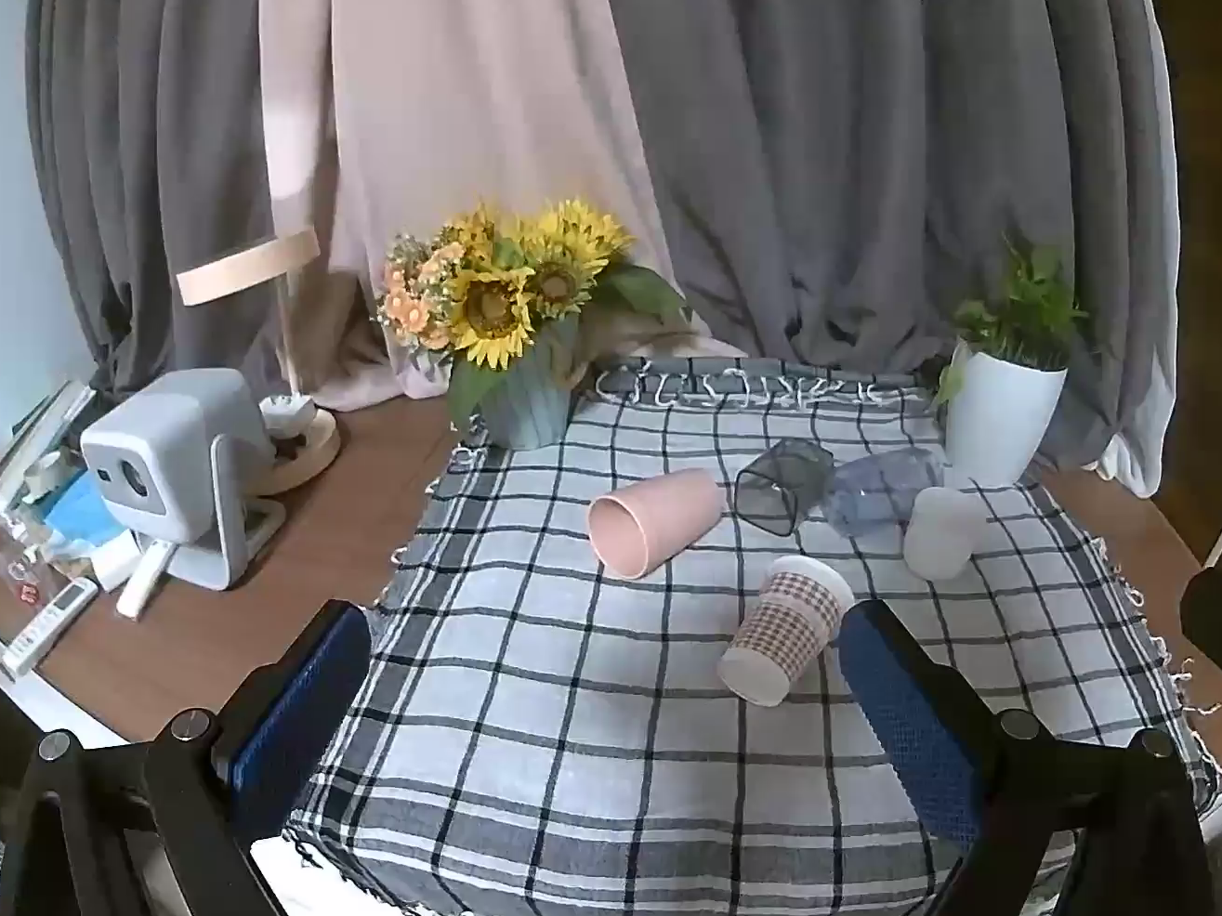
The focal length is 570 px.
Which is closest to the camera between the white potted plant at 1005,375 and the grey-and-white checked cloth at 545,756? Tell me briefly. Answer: It looks like the grey-and-white checked cloth is nearer.
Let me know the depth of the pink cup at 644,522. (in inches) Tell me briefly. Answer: Approximately 17.1 inches.
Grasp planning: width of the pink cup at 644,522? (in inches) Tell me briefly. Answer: Looks like 2.6 inches.
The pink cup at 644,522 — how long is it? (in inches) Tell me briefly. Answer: I'd put the pink cup at 644,522 at 4.8 inches.
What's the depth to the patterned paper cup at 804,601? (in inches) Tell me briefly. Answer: Its depth is about 14.1 inches.
